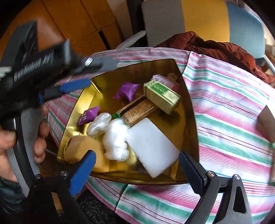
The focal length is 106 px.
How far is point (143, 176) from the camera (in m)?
0.17
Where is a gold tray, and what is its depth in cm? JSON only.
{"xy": [190, 110], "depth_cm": 15.2}
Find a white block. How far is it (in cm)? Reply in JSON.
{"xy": [153, 146], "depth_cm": 16.0}
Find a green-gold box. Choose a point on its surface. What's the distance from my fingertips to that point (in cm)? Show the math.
Where the fingertips would meet: at (138, 150), depth ≈ 12.9 cm
Green-gold box: at (162, 96), depth ≈ 17.8 cm
Forward = object depth - fingertip depth = 17.8 - 12.9 = 4.9 cm
Right of the fingertips ≈ 4.2 cm
Down from the fingertips ≈ -7.8 cm
Straight-line distance = √(forward² + right² + down²) = √(4.9² + 4.2² + (-7.8)²) = 10.1 cm
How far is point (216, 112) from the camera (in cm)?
17.8
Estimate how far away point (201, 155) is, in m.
0.15
